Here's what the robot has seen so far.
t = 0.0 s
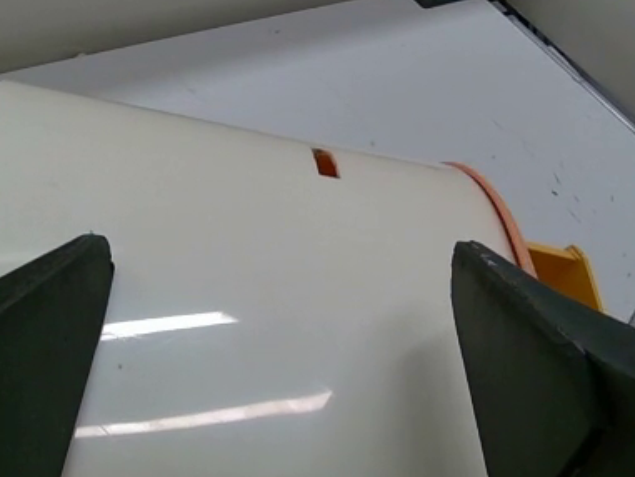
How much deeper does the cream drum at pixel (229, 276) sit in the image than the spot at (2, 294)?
About 5.2 centimeters.
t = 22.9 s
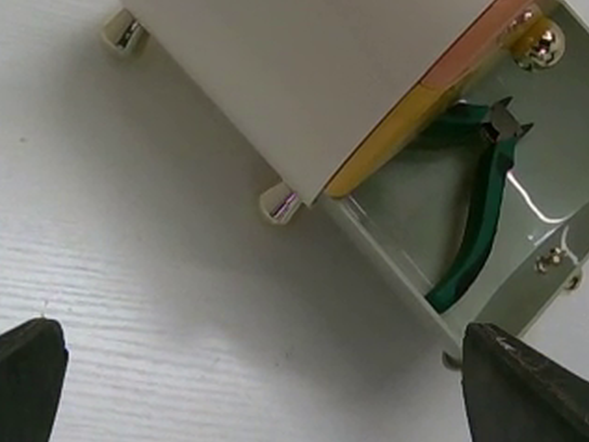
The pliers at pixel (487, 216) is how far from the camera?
About 38.3 centimeters.
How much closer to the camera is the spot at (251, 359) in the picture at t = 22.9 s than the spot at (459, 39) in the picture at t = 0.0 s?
35.9 centimeters.
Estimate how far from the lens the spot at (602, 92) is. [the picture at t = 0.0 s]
About 85.9 centimeters.
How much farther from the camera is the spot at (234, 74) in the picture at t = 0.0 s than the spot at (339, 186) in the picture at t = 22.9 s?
27.8 centimeters.
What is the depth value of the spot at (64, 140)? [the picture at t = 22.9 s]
About 37.2 centimeters.
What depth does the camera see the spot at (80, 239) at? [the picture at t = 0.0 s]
About 14.0 centimeters.
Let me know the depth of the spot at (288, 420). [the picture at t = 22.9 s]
About 36.0 centimeters.
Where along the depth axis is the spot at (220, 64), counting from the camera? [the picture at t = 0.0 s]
About 57.0 centimeters.
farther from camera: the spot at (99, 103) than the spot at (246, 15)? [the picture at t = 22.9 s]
Yes.
